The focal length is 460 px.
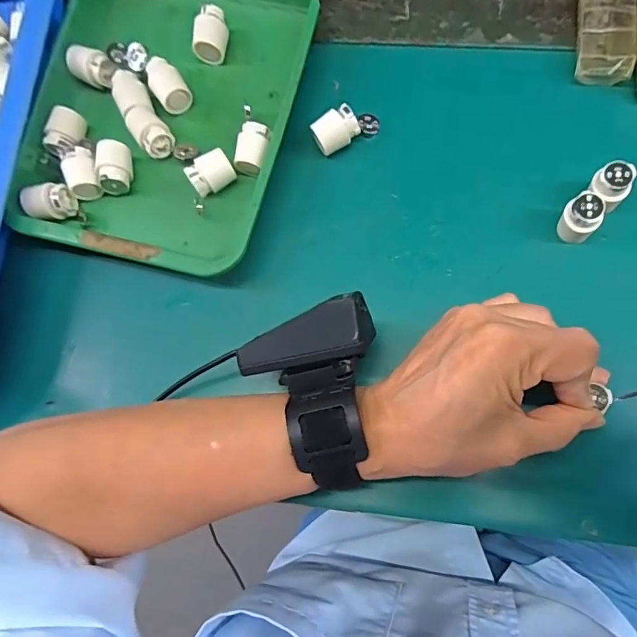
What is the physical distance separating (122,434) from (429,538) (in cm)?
27.7

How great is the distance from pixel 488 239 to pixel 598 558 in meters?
0.334

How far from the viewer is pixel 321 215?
1.014 feet

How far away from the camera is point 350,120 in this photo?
30.8cm

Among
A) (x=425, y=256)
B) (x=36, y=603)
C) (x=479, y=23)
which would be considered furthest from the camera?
(x=479, y=23)

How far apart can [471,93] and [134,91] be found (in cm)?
21.6

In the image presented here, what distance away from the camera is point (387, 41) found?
1.114 feet

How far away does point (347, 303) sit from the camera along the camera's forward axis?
0.748 ft

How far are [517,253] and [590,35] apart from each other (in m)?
0.143

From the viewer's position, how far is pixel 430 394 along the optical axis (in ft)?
0.656

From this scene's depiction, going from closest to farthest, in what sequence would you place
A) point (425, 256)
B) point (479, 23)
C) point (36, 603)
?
point (36, 603)
point (425, 256)
point (479, 23)

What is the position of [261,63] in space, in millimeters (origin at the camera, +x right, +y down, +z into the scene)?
(-34, -166, 347)

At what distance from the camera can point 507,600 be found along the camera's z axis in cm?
26.7

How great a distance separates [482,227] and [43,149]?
0.288 meters

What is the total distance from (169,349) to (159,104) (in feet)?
0.525

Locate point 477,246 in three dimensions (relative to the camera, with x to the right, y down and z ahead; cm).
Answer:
(10.0, -4.2, 28.5)

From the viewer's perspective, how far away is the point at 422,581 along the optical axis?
304mm

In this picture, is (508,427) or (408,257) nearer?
(508,427)

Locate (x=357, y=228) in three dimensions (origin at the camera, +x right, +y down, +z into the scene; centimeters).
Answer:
(2.7, -5.4, 30.3)

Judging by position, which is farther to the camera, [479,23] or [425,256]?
[479,23]

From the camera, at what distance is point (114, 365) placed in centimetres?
31.4

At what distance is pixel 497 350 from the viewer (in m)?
0.185

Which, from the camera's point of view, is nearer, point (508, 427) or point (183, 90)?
point (508, 427)
